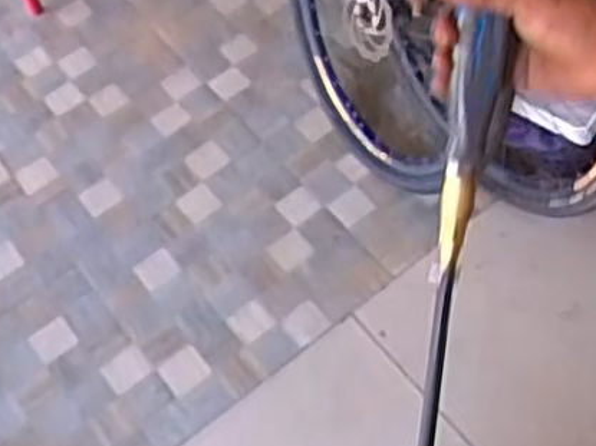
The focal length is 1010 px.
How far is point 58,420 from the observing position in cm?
170.1

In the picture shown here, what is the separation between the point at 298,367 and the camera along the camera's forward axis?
1695 millimetres

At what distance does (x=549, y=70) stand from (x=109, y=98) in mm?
1555

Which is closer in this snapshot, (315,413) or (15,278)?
(315,413)

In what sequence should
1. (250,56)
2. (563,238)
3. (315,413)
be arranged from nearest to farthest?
(315,413) < (563,238) < (250,56)

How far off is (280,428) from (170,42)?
883 millimetres

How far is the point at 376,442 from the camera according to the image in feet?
5.250

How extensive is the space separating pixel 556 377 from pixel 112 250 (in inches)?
32.16

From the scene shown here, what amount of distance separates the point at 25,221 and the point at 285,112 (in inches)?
20.45

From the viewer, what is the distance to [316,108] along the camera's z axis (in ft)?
6.443

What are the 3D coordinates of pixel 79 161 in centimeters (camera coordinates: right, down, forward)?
(-41.5, -12.1, 198.4)

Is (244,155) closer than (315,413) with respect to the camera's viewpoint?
No

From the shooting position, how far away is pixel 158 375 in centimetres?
167.7

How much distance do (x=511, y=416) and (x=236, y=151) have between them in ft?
2.375

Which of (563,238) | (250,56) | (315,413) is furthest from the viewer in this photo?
(250,56)

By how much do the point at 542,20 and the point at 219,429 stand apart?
1.174 m

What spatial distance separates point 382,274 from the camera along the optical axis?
1775 millimetres

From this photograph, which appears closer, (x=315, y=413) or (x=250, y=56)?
(x=315, y=413)

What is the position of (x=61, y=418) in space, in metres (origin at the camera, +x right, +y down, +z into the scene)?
(-0.375, 0.309, 1.705)

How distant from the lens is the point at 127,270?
1854 mm

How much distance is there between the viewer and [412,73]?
1.842 meters

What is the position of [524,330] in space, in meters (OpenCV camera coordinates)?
(0.394, 0.188, 1.747)

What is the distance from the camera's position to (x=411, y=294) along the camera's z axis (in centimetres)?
171.1
